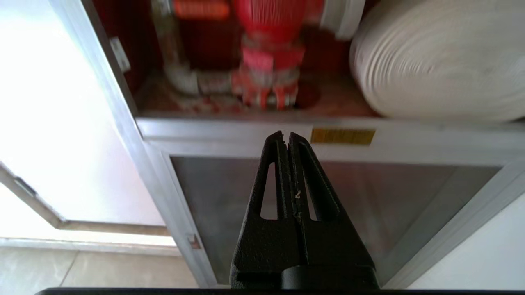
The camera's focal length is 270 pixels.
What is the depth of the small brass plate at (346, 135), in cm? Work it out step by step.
True size ≈ 9.3 cm
Opposite edges: (311, 135), (373, 136)
Size in pixels = √((373 − 311)² + (136 − 135)²) = 62 px
Distance = focal length × true size / size in pixels = 270 × 9.3 / 62 = 40.5 cm
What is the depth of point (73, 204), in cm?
101.7
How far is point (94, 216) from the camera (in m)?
1.077
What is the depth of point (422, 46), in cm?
34.4
